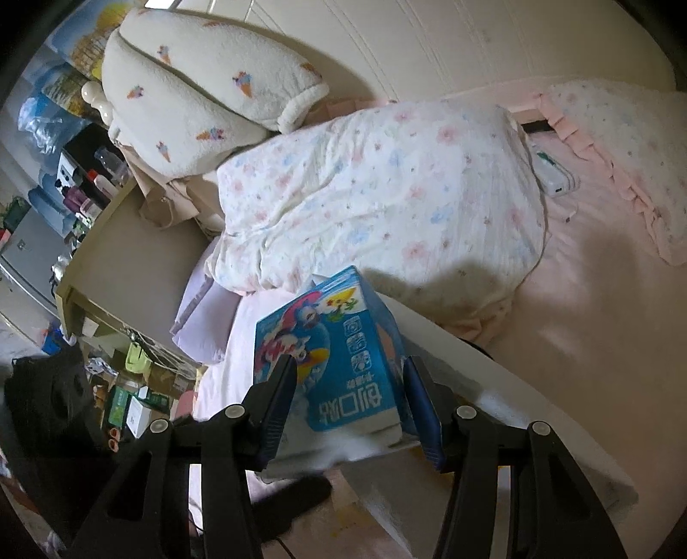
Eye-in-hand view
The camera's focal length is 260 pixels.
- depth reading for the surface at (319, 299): 15.7 cm
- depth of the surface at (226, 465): 5.2 cm
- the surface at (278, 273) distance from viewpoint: 41.2 cm
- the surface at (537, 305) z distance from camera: 23.7 cm
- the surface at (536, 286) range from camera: 24.7 cm
